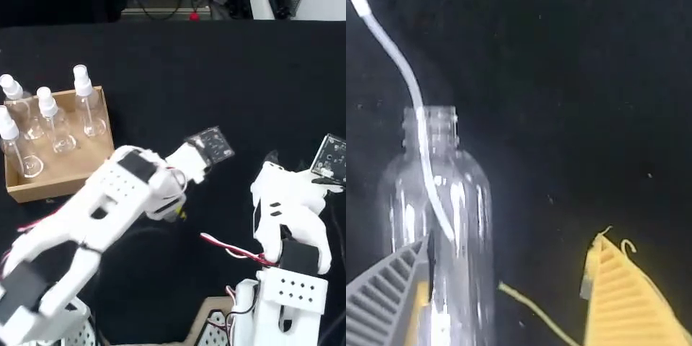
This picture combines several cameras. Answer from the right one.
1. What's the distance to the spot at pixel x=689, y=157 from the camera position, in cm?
17.5
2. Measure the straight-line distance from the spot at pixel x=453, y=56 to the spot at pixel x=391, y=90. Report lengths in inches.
1.2
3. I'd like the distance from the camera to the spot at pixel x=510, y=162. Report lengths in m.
0.181
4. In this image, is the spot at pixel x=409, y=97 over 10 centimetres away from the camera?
yes
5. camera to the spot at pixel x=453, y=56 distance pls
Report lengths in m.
0.180
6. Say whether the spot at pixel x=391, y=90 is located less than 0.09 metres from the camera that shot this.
no
